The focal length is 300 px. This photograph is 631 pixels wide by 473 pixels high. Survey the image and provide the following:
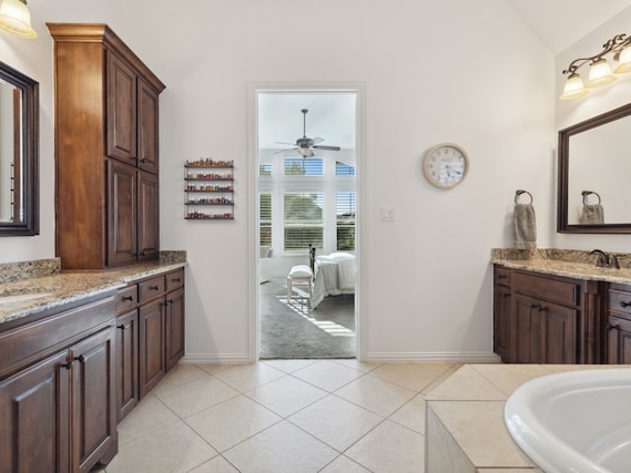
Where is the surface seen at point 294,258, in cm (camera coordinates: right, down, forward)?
(-46, 48, 650)

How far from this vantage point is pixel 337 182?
258 inches

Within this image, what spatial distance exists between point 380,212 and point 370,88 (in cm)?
105

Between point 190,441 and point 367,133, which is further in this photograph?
point 367,133

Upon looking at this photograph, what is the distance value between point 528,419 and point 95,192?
2.24 m

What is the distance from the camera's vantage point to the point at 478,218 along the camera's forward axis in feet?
8.59

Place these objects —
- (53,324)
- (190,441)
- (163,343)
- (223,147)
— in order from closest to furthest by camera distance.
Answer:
(53,324), (190,441), (163,343), (223,147)

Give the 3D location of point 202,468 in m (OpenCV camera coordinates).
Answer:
(-0.54, 1.10, 1.41)

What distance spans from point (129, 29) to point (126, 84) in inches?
32.6

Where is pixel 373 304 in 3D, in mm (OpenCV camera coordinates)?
(489, 577, 2584)

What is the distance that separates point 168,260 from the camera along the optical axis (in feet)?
8.03

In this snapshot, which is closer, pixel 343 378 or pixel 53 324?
pixel 53 324

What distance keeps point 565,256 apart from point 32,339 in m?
3.40

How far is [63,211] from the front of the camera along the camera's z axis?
1.78 m

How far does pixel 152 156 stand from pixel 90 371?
1.68 metres

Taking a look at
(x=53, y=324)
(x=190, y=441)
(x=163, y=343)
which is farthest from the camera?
(x=163, y=343)

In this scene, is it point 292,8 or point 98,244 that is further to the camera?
point 292,8

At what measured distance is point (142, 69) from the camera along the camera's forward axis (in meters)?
2.14

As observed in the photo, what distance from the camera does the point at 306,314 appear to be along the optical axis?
4.02 metres

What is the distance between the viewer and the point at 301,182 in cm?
649

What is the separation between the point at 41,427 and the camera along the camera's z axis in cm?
101

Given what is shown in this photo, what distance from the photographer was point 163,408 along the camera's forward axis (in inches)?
73.6

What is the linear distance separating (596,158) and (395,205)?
4.84 ft
